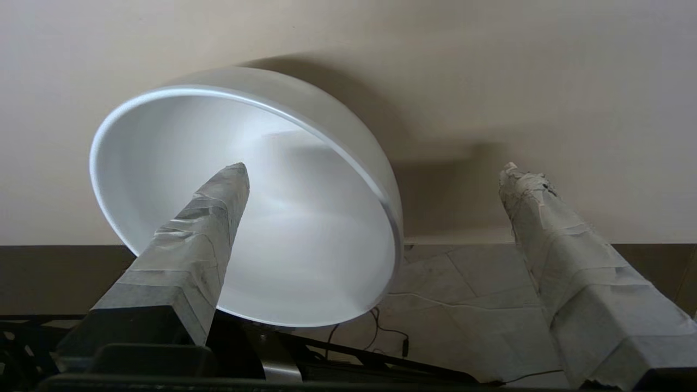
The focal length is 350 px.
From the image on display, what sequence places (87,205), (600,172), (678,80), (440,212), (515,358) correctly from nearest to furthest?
(678,80) < (600,172) < (440,212) < (87,205) < (515,358)

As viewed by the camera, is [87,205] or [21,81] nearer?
[21,81]

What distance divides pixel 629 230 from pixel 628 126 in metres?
0.06

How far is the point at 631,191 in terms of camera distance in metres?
0.16

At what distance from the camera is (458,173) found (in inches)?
6.83

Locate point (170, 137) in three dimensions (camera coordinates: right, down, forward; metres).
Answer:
(-0.078, -0.026, 0.150)

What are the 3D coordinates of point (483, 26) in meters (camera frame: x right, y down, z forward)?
(0.049, -0.064, 0.130)

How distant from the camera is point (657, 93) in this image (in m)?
0.13

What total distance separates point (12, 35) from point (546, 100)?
0.25 metres

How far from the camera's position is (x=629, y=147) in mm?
150

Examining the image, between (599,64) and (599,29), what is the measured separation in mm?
13

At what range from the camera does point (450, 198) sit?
184mm

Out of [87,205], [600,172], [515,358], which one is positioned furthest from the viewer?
[515,358]

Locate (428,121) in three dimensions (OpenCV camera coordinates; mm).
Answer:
(35, -34, 159)

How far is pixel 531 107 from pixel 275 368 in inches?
17.33

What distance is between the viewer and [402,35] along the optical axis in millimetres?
137

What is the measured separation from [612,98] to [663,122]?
0.081 ft

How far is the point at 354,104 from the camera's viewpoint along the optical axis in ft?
0.52

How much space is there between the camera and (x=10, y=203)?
25.8 cm

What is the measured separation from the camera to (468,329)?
179.3 centimetres

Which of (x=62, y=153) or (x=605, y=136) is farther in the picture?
(x=62, y=153)

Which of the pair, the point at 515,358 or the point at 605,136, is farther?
the point at 515,358

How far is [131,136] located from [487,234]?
0.18m
